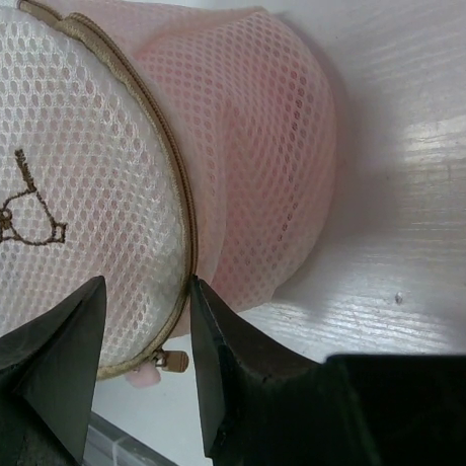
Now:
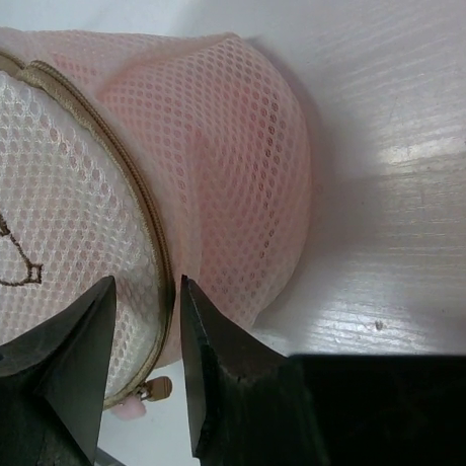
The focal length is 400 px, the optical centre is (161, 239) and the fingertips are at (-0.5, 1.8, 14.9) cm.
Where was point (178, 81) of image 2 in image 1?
[208, 51]
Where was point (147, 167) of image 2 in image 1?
[178, 127]
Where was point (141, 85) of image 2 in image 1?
[170, 54]
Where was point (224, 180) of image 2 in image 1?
[252, 151]
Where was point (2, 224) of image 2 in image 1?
[29, 181]
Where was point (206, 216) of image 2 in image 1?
[232, 186]
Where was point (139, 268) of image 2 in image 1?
[165, 227]
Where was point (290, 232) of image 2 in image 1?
[313, 206]
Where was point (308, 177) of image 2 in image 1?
[333, 152]
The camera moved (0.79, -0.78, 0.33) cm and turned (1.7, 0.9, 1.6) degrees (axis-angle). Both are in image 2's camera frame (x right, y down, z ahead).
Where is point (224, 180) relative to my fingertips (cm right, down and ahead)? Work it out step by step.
Match in image 1: (252, 151)
Lens distortion: small
Without the rotation = (252, 151) rotated by (-1.7, -0.9, -1.6) degrees = (243, 161)
Parallax in x = 243 − 224 = 19 px
Pixels from centre = 243 − 161 = 82 px
Depth = (focal length × move right − pixels from centre × move ahead) / parallax = (400 × 0.79 − 82 × 0.33) / 19 = (316 − 27.06) / 19 = 288.94 / 19 = 15.2 cm
Right of the camera = (x − centre x) × depth / focal length = (224 − 161) × 15.2 / 400 = 2.4 cm
Down from the camera = (y − centre y) × depth / focal length = (180 − 239) × 15.2 / 400 = -2.2 cm
Offset = (right, down, depth) − fingertips = (2.4, -2.2, 15.2) − (-0.5, 1.8, 14.9) = (2.9, -4.0, 0.3) cm
Between the fingers? no
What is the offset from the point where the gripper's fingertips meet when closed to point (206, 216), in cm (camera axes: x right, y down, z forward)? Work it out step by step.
Match in image 1: (232, 186)
Lens distortion: small
Without the rotation = (232, 186) rotated by (-1.7, -0.9, -1.6) degrees = (224, 196)
Parallax in y = 196 − 216 = -20 px
Pixels from centre = 196 − 239 = -43 px
Depth = (focal length × move down − pixels from centre × move ahead) / parallax = (400 × (-0.78) − (-43) × 0.33) / (-20) = (-312 − (-14.19)) / (-20) = -297.81 / (-20) = 14.9 cm
Right of the camera = (x − centre x) × depth / focal length = (206 − 161) × 14.9 / 400 = 1.7 cm
Down from the camera = (y − centre y) × depth / focal length = (216 − 239) × 14.9 / 400 = -0.9 cm
Offset = (right, down, depth) − fingertips = (1.7, -0.9, 14.9) − (-0.5, 1.8, 14.9) = (2.2, -2.7, 0.0) cm
Between the fingers? no
